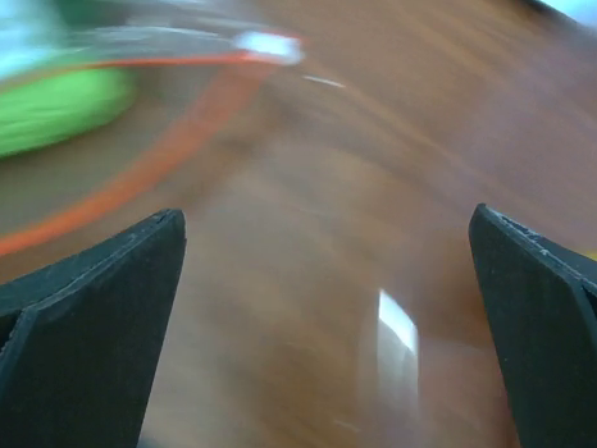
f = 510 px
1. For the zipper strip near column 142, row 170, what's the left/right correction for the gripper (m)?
0.112 meters left to line up with the zipper strip near column 142, row 170.
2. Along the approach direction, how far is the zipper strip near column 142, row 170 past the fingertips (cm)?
10.7 centimeters forward.
